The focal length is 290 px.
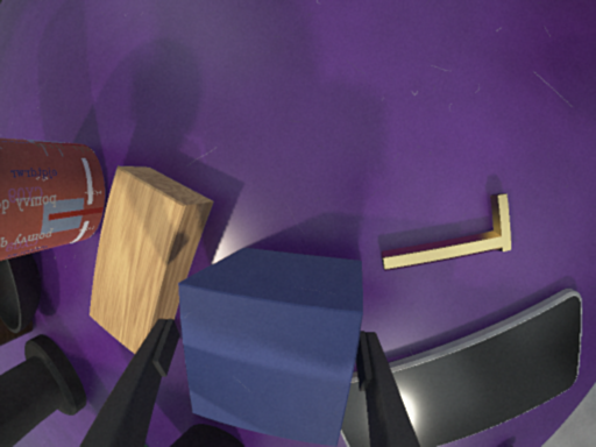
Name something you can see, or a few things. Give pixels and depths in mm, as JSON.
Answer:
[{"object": "block", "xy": [272, 341], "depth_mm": 83}, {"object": "hex key", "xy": [458, 243], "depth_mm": 116}, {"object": "phone", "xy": [482, 375], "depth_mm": 119}, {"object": "can", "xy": [48, 194], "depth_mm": 112}, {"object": "bowl", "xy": [23, 289], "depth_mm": 155}]

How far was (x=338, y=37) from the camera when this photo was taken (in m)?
0.12

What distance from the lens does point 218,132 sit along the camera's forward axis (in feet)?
0.46

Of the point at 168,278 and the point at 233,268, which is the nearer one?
the point at 233,268

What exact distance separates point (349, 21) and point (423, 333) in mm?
158

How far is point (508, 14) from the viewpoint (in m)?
0.10

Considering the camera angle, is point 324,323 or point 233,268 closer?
point 324,323

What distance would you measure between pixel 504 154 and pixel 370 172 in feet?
0.22

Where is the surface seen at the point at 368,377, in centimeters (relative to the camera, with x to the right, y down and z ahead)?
(2.3, 5.1, 8.6)

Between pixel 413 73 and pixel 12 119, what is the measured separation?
34.8cm

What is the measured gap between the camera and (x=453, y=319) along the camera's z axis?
12.7 centimetres

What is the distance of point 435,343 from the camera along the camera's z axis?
0.13 metres

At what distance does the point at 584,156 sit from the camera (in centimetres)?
10.1

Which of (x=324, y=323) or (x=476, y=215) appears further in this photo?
(x=476, y=215)

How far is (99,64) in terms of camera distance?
0.15 m

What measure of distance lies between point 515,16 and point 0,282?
0.45 m

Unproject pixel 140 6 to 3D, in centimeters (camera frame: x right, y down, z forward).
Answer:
(-10.6, -14.5, 13.9)

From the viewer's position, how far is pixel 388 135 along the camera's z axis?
0.405 ft
